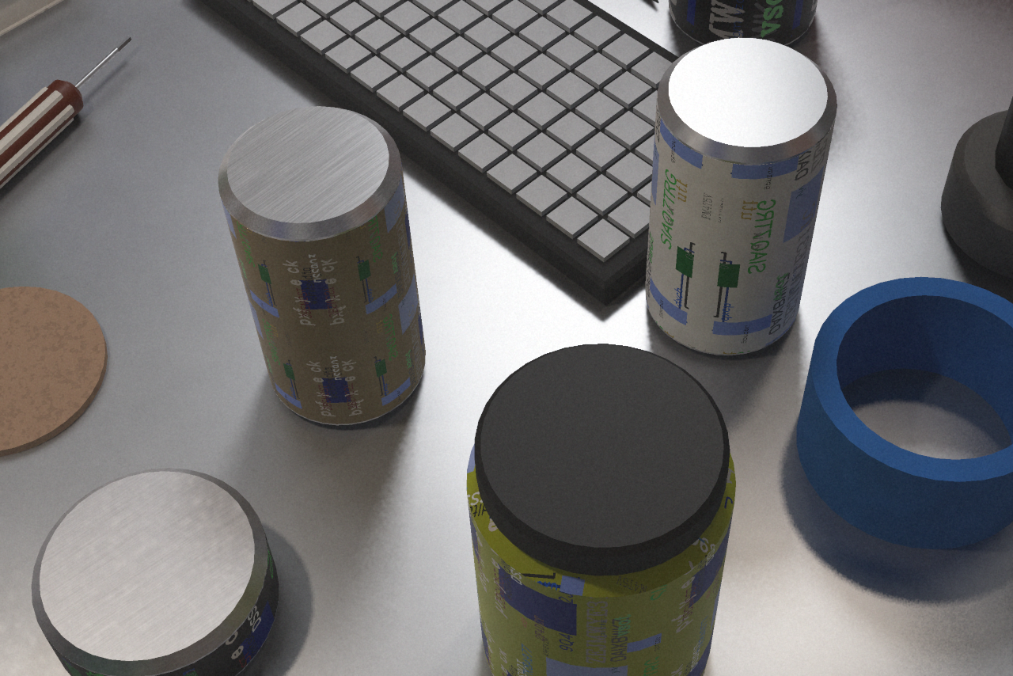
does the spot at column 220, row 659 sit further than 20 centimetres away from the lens Yes.
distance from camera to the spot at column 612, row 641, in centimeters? 46.4
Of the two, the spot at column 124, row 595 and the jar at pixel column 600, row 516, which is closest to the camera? jar at pixel column 600, row 516
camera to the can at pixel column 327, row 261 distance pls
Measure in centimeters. 52.9
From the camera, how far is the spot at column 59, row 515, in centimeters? 59.2
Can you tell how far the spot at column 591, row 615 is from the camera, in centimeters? 45.0
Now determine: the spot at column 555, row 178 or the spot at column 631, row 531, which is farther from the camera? spot at column 555, row 178
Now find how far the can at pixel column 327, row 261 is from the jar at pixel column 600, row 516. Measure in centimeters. 15.3
